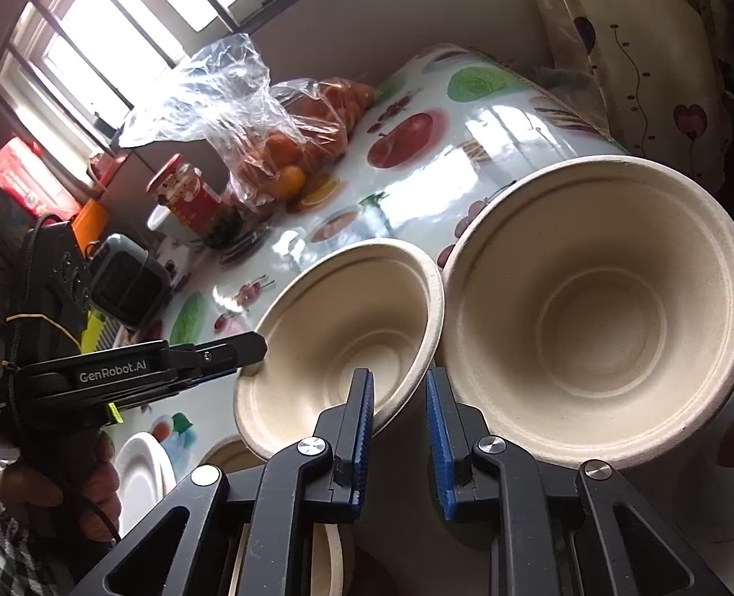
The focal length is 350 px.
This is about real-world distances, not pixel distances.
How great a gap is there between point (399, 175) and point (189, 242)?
1.150 feet

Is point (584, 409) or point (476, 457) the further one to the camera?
point (584, 409)

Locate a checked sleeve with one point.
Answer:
[7,538]

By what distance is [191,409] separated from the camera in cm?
29.5

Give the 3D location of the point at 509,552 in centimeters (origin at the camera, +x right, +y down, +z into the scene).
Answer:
(2.3, 4.4, 4.4)

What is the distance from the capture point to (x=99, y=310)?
0.414 metres

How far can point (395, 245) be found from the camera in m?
0.178

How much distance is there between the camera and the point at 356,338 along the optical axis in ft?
0.686

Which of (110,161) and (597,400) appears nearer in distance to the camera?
(597,400)

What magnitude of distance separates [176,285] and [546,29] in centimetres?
74.2

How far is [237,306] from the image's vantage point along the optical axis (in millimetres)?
335

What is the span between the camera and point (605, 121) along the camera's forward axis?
34.3 centimetres

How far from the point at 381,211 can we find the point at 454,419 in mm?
224

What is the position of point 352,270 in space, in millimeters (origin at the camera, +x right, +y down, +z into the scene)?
(-8, -16, 201)

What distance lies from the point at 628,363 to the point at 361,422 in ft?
0.383

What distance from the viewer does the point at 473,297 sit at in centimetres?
15.0

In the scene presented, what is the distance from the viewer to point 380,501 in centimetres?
16.2

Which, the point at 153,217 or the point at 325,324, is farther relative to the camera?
the point at 153,217
